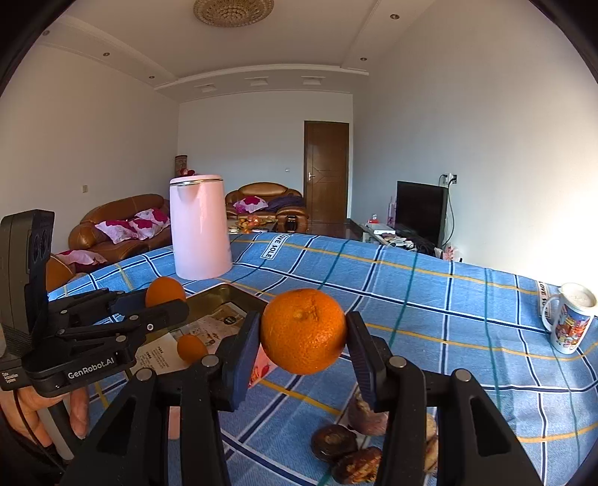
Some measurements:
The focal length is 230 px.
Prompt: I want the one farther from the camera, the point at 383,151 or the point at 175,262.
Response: The point at 383,151.

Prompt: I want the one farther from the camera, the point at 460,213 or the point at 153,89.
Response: The point at 153,89.

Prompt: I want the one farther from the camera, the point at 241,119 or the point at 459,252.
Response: The point at 241,119.

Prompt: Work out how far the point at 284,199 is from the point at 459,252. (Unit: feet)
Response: 9.3 feet.

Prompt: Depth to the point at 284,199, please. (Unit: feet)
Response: 11.9 feet.

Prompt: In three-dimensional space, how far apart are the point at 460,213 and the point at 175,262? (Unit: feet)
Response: 5.6 feet.

